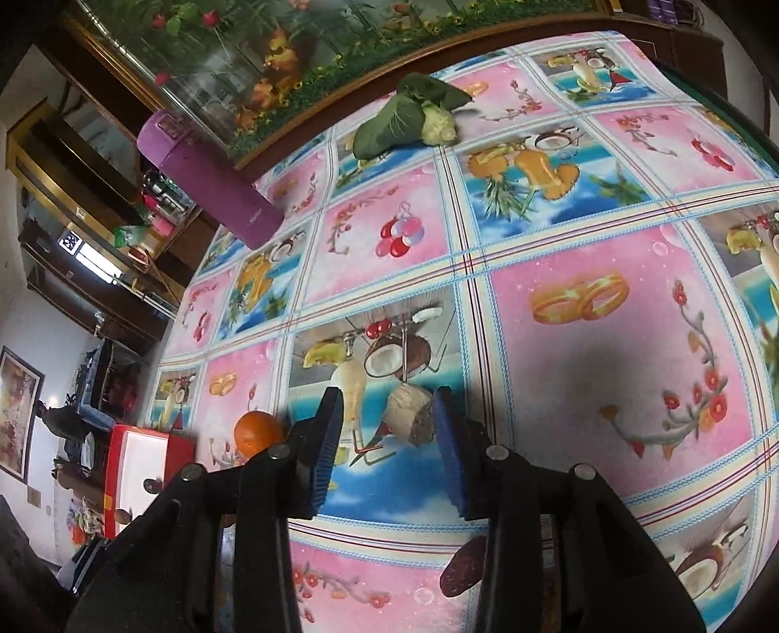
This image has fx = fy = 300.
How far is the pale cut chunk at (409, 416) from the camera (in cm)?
13.4
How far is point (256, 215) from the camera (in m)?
0.33
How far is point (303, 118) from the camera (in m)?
0.95
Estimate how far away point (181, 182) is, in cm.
26.5
